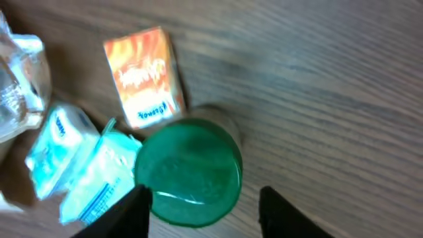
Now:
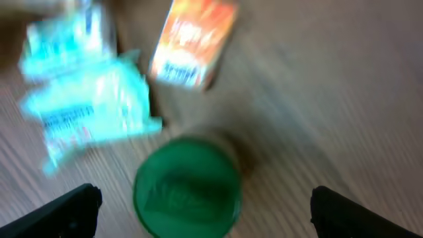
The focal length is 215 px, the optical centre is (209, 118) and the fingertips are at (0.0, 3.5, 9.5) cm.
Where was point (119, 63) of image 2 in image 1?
[105, 138]
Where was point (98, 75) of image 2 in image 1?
[97, 159]
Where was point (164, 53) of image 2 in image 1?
[132, 108]
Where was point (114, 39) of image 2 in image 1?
[89, 122]
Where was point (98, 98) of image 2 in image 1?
[109, 176]
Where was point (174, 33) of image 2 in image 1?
[127, 86]
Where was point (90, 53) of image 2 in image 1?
[76, 148]
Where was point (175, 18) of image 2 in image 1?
[119, 74]
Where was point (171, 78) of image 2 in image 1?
[151, 121]
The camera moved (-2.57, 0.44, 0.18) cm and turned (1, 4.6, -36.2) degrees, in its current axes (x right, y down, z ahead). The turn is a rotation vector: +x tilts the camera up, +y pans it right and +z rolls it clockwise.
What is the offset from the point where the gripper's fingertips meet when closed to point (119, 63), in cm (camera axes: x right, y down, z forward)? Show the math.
Same point in image 1: (105, 138)
Lens distortion: small
Without the rotation = (105, 138) rotated by (-1, -4.6, 36.2) degrees = (92, 69)
Shift in x = 92 - 119 = -27 px
Pixels from centre = 92 - 209 = -117 px
Depth = (focal length × move right - pixels from centre × move ahead) / shift = (215 × (-2.57) - (-117) × 0.18) / (-27) = (-552.55 - (-21.06)) / (-27) = -531.49 / (-27) = 19.7 cm
Right of the camera = (x - centre x) × depth / focal length = (119 - 209) × 19.7 / 215 = -8.2 cm
Down from the camera = (y - centre y) × depth / focal length = (63 - 118) × 19.7 / 215 = -5.0 cm
Offset = (right, down, depth) - fingertips = (-8.2, -5.0, 19.7) - (0.0, 3.5, 9.5) = (-8.2, -8.5, 10.2) cm
Would the fingertips close on that exact spot? no
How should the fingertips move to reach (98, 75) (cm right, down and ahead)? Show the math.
Same point in image 1: (97, 159)
Lens distortion: small
Without the rotation = (97, 159) rotated by (-1, -4.6, 36.2) degrees = (71, 81)
Shift in x = 71 - 98 = -27 px
Pixels from centre = 71 - 209 = -138 px
Depth = (focal length × move right - pixels from centre × move ahead) / shift = (215 × (-2.57) - (-138) × 0.18) / (-27) = (-552.55 - (-24.84)) / (-27) = -527.71 / (-27) = 19.5 cm
Right of the camera = (x - centre x) × depth / focal length = (98 - 209) × 19.5 / 215 = -10.1 cm
Down from the camera = (y - centre y) × depth / focal length = (75 - 118) × 19.5 / 215 = -3.9 cm
Offset = (right, down, depth) - fingertips = (-10.1, -3.9, 19.5) - (0.0, 3.5, 9.5) = (-10.1, -7.4, 10.0) cm
Would the fingertips close on that exact spot? no
